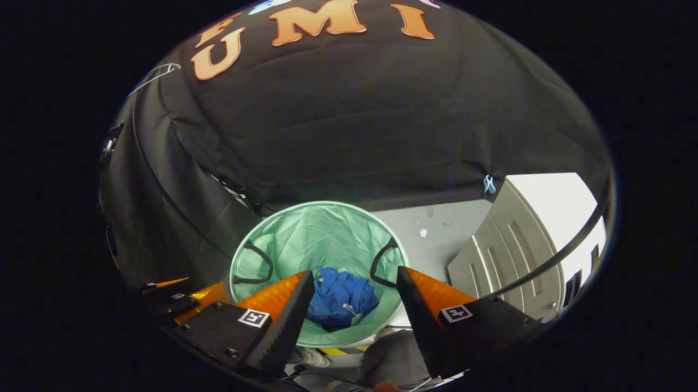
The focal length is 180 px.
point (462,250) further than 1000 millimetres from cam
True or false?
False.

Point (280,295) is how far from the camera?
98 millimetres.

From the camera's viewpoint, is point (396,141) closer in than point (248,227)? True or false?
True.

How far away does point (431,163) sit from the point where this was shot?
880 millimetres.

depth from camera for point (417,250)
881 millimetres.

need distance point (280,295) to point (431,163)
976 millimetres.

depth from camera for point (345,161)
872 millimetres.

